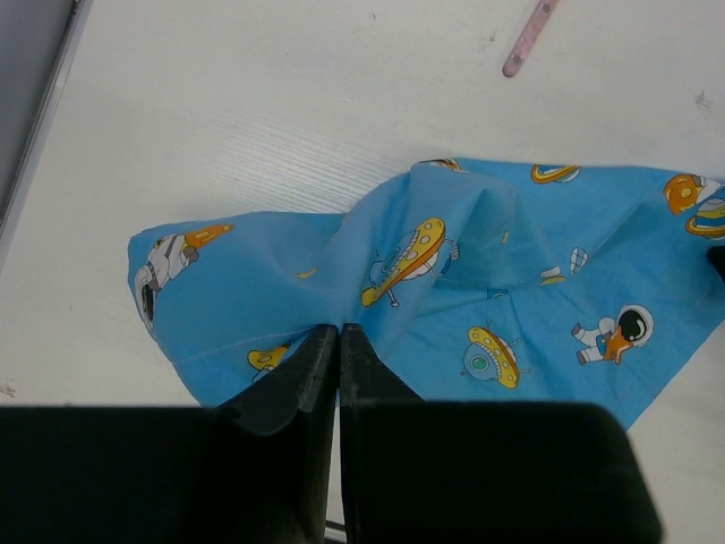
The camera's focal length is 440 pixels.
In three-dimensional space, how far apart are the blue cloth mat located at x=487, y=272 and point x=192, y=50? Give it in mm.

275 millimeters.

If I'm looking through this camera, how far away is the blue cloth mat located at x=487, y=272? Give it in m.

0.329 meters.

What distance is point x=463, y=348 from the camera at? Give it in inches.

14.0 inches.

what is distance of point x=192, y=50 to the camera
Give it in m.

0.326 meters.

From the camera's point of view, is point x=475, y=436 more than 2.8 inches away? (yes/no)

No.

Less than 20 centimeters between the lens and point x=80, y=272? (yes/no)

No.

